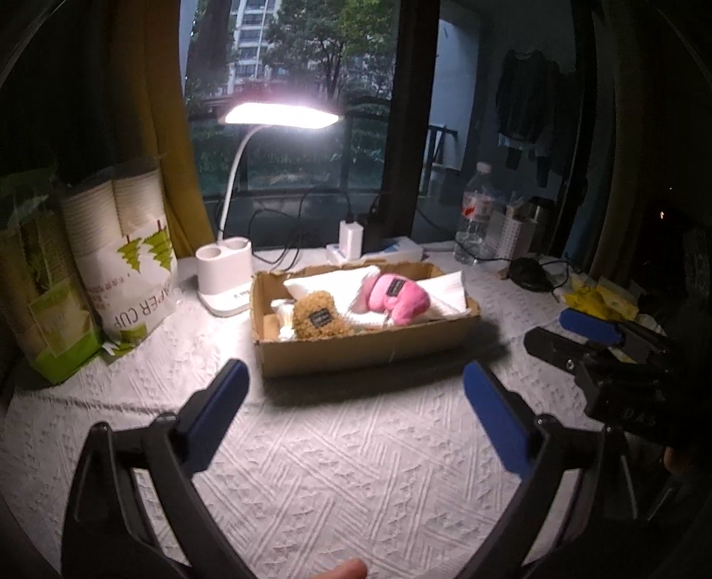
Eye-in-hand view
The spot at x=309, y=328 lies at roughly 26.2 centimeters from the camera.
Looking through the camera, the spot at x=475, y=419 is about 25.0 centimeters away.
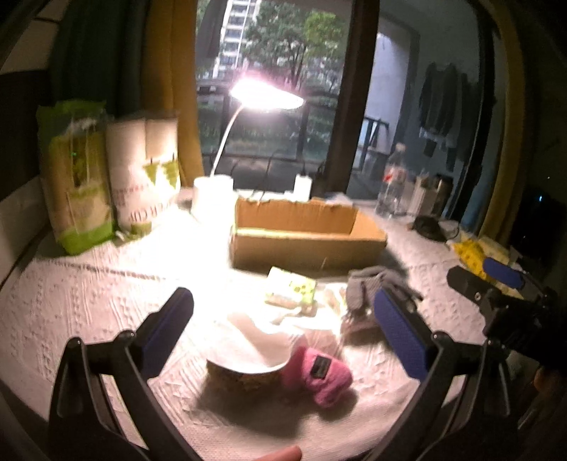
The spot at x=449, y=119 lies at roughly 110.5 centimeters from the camera.
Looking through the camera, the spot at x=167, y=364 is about 17.2 centimeters away.
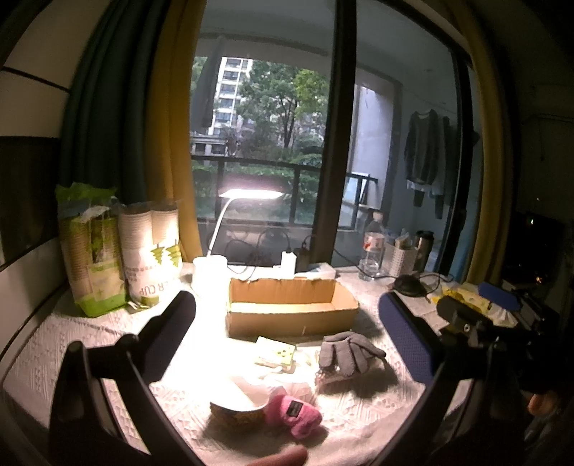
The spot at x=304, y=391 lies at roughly 27.3 centimeters from the camera.
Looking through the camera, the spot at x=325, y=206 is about 76.5 centimeters away.
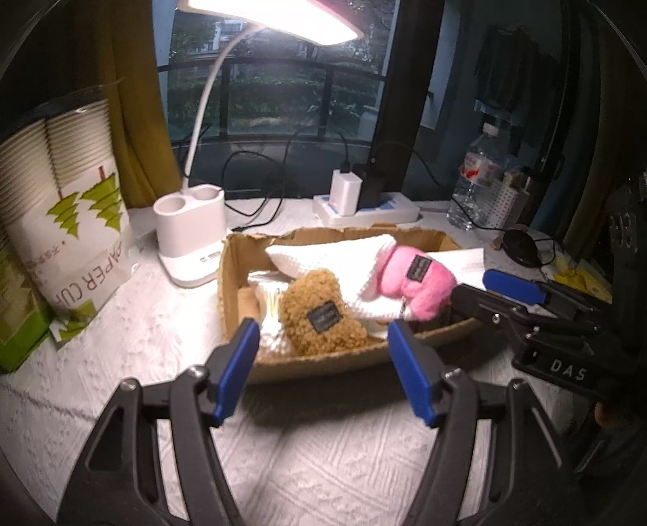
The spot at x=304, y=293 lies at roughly 16.9 centimeters from the camera.
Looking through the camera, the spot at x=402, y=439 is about 15.8 centimeters away.
